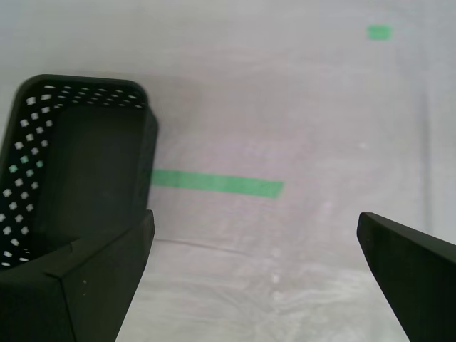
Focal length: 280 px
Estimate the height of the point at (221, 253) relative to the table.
Approximately 0.0 cm.
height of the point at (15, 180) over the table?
Approximately 4.1 cm.
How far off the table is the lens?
Approximately 30.7 cm.
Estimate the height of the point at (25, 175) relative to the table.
Approximately 3.0 cm.
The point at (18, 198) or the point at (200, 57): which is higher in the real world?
The point at (18, 198).
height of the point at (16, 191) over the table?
Approximately 3.6 cm.
